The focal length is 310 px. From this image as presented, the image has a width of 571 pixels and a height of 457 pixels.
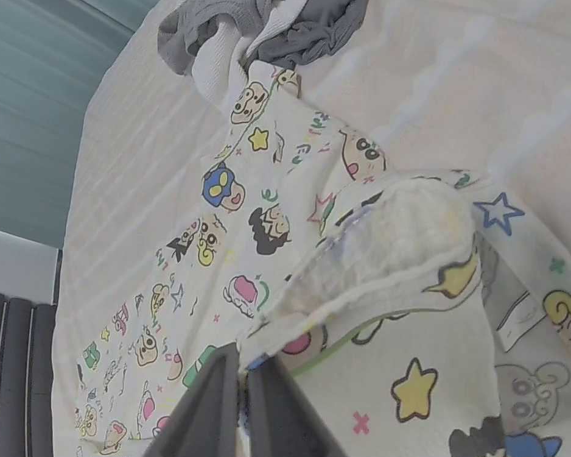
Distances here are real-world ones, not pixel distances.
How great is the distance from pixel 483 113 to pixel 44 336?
2251 mm

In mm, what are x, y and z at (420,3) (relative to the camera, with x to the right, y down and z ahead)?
(118, -177, 211)

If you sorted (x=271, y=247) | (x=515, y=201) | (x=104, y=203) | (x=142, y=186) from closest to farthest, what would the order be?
1. (x=515, y=201)
2. (x=271, y=247)
3. (x=142, y=186)
4. (x=104, y=203)

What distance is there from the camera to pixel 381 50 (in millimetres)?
234

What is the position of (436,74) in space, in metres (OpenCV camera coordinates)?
(0.108, -0.102, 0.195)

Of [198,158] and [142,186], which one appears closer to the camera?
[198,158]

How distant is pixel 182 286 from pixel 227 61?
9.93 inches

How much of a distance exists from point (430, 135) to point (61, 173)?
6.561 feet

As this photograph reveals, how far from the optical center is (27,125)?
4.073ft

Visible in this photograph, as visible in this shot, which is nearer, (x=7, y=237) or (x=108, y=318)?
(x=108, y=318)

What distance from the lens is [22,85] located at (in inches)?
42.11

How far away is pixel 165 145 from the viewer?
0.454 meters

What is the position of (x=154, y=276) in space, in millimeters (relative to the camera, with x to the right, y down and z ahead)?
(-144, 56, 334)

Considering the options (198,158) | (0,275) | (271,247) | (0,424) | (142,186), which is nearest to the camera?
(271,247)

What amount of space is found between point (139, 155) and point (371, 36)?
1.448ft

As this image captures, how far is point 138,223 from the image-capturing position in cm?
43.9

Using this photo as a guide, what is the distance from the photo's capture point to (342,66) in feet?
0.858

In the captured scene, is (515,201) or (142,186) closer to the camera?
(515,201)

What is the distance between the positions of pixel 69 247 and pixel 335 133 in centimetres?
73.9

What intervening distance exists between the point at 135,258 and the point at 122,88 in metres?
0.631

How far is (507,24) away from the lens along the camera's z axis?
0.543ft

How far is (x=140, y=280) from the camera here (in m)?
0.388

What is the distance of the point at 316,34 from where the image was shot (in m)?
0.273
